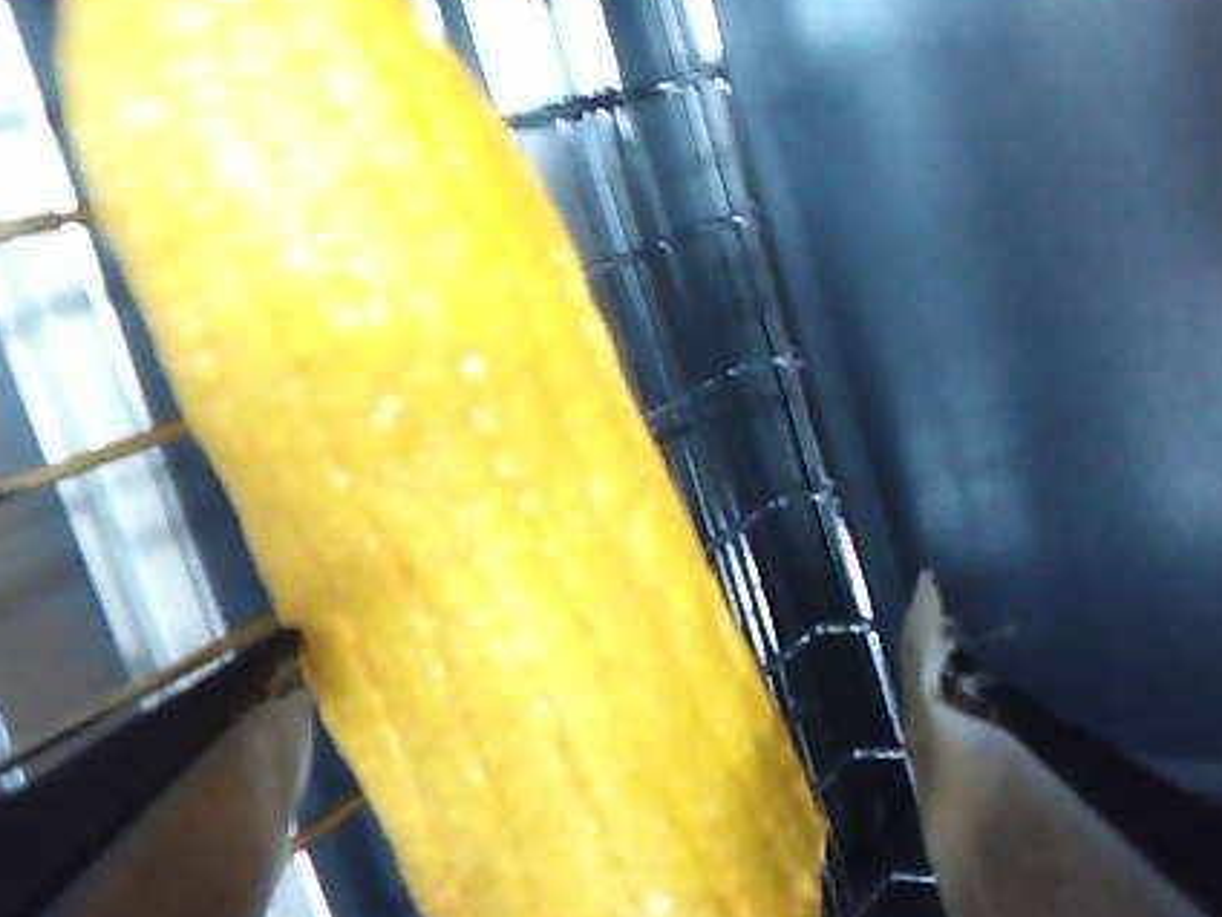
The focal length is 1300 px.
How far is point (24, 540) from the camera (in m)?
0.20
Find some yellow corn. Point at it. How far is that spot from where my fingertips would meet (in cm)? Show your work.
Where the fingertips would meet: at (615, 664), depth ≈ 13.4 cm
Yellow corn: at (353, 266), depth ≈ 11.9 cm
Forward = object depth - fingertip depth = 11.9 - 13.4 = -1.5 cm
Right of the fingertips ≈ -2.4 cm
Down from the fingertips ≈ -3.9 cm
Straight-line distance = √(forward² + right² + down²) = √((-1.5)² + (-2.4)² + (-3.9)²) = 4.8 cm
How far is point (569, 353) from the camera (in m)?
0.13
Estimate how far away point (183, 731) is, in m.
0.10
